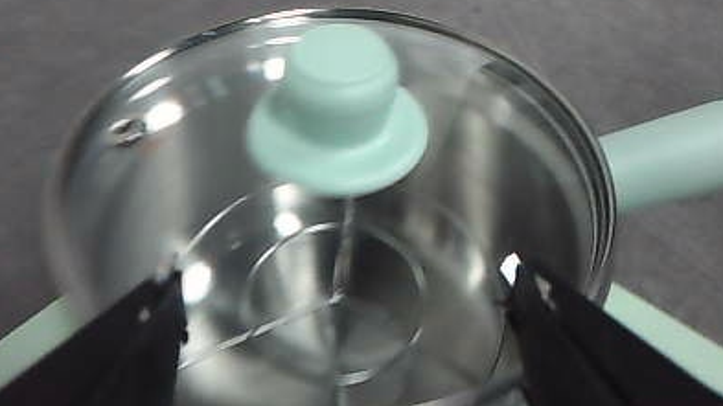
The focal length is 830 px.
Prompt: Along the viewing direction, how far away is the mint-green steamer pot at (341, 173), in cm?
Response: Roughly 21.5 cm from the viewpoint.

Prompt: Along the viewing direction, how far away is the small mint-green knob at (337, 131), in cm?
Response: Roughly 21.3 cm from the viewpoint.

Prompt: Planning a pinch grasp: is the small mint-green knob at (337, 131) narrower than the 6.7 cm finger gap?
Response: yes

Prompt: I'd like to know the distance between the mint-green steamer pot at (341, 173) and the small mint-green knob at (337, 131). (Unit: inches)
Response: Best guess: 0.4 in.

